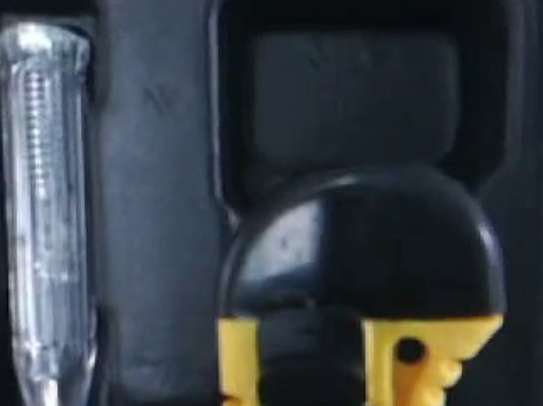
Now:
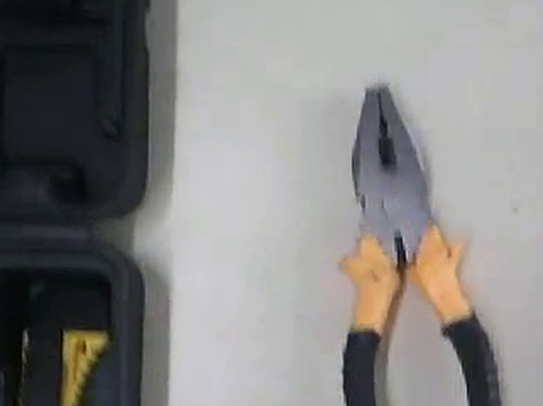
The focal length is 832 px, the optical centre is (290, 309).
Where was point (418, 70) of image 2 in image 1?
out of view
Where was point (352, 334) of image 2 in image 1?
out of view
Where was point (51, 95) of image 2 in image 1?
out of view
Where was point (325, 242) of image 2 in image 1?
out of view
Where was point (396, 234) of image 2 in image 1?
out of view
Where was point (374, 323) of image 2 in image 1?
out of view
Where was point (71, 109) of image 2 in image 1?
out of view
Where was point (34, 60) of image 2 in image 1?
out of view
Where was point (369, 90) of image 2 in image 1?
out of view
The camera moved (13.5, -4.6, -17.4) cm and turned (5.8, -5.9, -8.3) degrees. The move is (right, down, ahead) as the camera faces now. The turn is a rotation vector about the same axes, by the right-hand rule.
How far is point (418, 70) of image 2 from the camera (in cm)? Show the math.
Match in image 1: out of view, so can't triangulate
Depth by eye: about 31.0 cm
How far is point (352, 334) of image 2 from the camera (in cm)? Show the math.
Match in image 1: out of view, so can't triangulate
Depth by eye: about 29.9 cm
